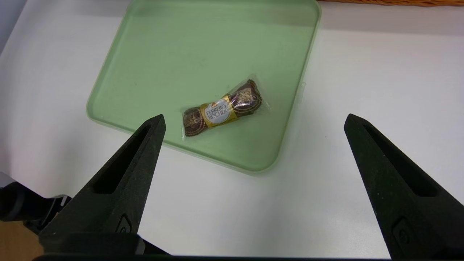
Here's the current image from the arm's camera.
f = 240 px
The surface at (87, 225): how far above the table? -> 0.261 metres
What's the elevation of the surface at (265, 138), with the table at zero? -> 0.000 metres
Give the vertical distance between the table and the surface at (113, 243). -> 0.262 metres
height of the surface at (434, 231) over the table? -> 0.230 metres
